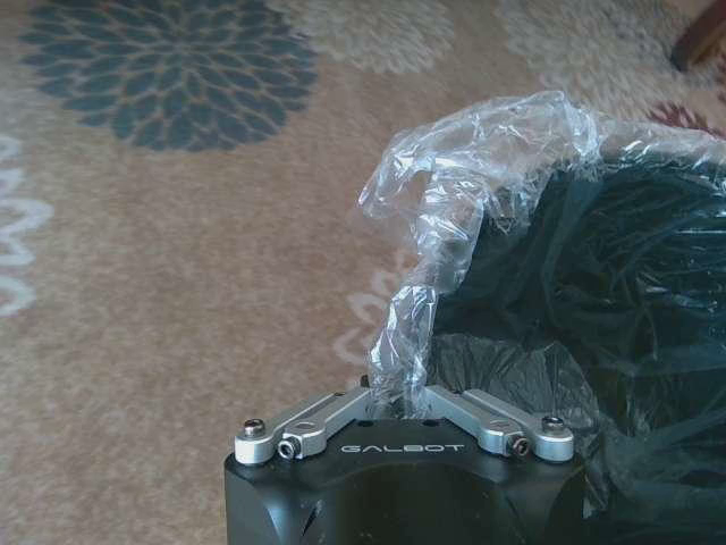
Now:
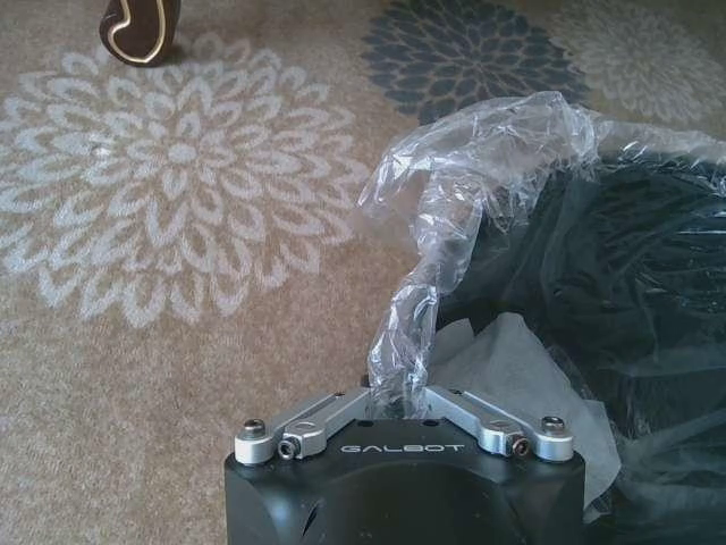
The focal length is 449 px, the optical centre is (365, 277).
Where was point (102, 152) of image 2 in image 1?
out of view
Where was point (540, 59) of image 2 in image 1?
[257, 29]
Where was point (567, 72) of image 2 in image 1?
[290, 38]
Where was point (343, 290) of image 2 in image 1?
[29, 368]
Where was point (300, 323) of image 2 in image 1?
out of view
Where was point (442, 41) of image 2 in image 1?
[134, 26]
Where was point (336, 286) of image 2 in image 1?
[18, 366]
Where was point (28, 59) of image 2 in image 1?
out of view
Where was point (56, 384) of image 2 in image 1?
out of view
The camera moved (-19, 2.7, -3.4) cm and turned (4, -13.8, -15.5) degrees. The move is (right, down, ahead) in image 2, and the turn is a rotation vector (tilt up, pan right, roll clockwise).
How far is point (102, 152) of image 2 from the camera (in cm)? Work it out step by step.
In image 1: out of view, so can't triangulate
Depth by eye ≈ 51.4 cm
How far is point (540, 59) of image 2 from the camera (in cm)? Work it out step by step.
In image 1: (257, 29)
Lens distortion: small
Without the rotation = (257, 29) rotated by (-4, 13.8, 15.5) degrees = (430, 66)
Shift in x = 430 - 540 = -110 px
Pixels from centre = 430 - 365 = 65 px
Depth = (focal length × move right - pixels from centre × move ahead) / shift = (449 × (-19) - 65 × (-3.4)) / (-110) = (-8531 - (-221)) / (-110) = -8310 / (-110) = 75.5 cm
